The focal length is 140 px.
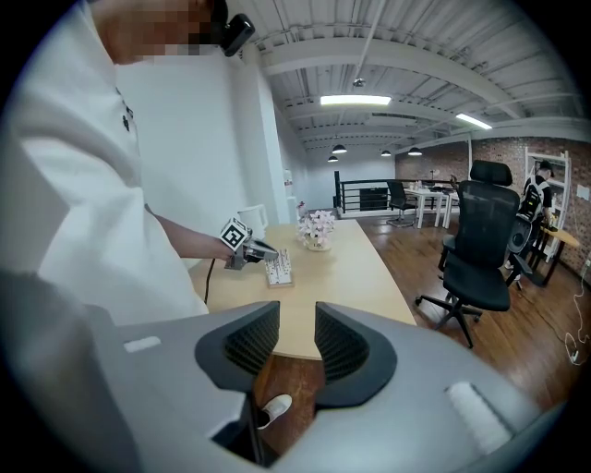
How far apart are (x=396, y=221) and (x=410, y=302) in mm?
2321

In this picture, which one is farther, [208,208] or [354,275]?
[208,208]

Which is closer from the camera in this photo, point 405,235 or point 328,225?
point 328,225

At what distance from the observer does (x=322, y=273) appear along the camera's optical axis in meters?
0.54

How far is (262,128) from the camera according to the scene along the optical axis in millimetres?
1197

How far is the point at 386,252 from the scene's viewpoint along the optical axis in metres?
1.82

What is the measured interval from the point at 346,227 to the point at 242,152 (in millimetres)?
1243

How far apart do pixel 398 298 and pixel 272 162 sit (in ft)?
5.14

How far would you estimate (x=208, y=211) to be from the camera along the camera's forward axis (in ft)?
2.77

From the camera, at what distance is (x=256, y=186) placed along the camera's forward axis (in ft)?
4.63

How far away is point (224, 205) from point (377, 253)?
108.1cm

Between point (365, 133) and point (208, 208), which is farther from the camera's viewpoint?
point (365, 133)

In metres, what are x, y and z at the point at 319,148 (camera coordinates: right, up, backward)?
(0.871, 3.300, -4.821)

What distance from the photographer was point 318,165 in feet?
16.60

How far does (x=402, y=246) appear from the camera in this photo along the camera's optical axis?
189.6cm

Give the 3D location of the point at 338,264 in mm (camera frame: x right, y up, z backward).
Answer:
(179, -131, -586)

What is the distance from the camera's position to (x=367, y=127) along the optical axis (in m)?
3.67

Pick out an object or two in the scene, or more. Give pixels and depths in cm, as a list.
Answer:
- thin white printed card (278, 266): 48.7 cm
